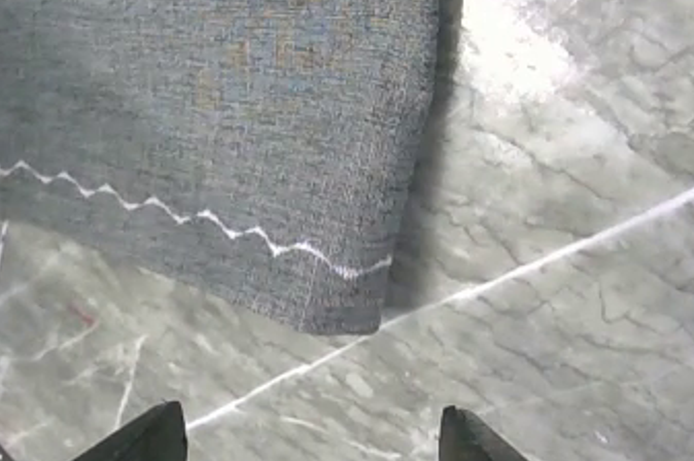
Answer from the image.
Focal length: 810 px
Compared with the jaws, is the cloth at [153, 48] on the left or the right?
It's left for the cloth at [153, 48].
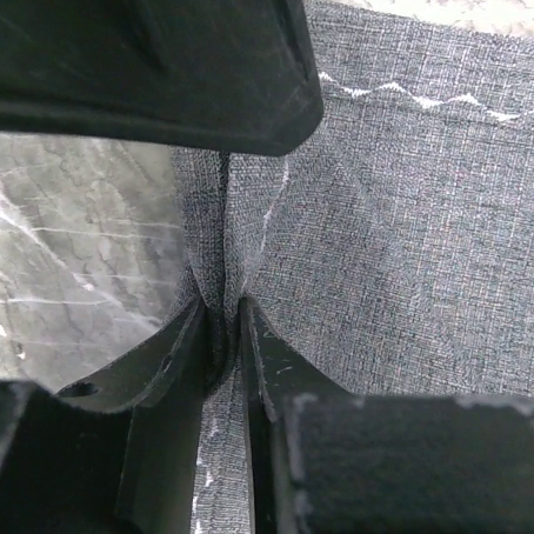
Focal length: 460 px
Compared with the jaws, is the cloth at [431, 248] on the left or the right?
It's right for the cloth at [431, 248].
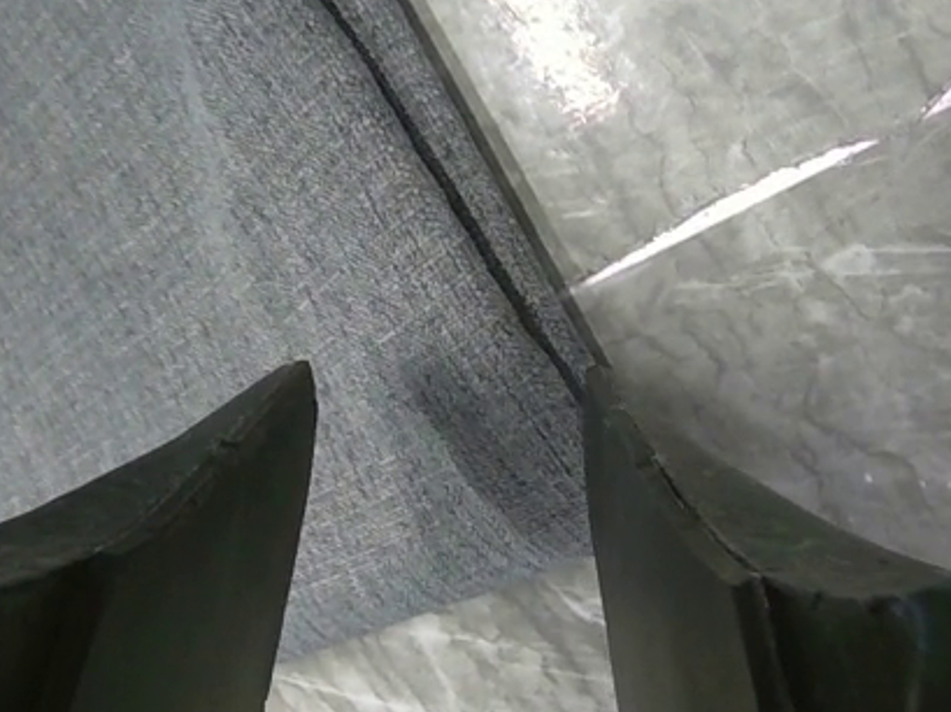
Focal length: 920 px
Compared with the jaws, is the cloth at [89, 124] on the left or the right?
It's left for the cloth at [89, 124].
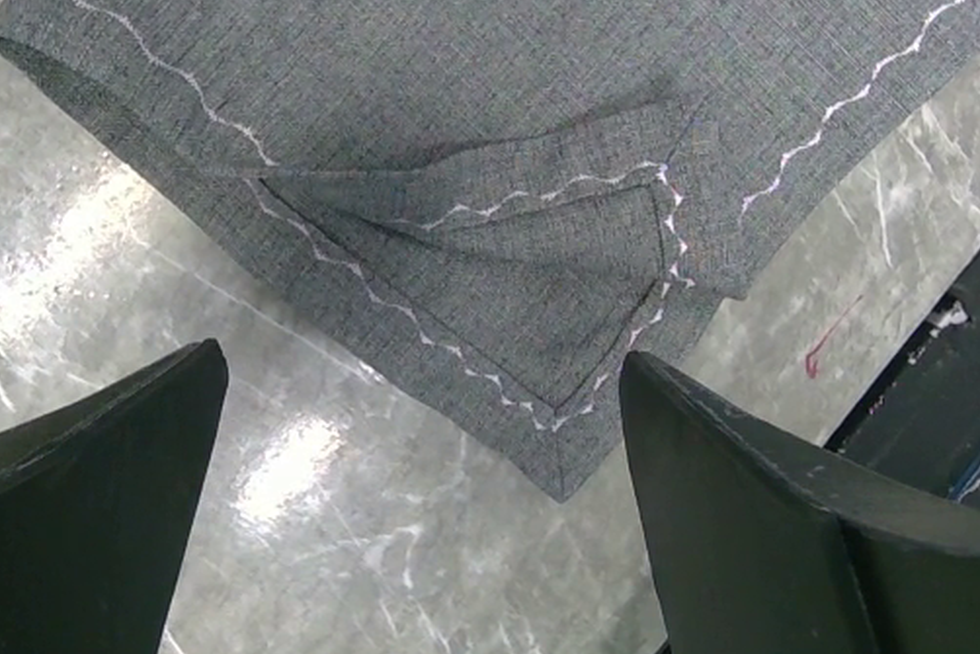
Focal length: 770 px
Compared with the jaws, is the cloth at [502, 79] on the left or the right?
It's right for the cloth at [502, 79].
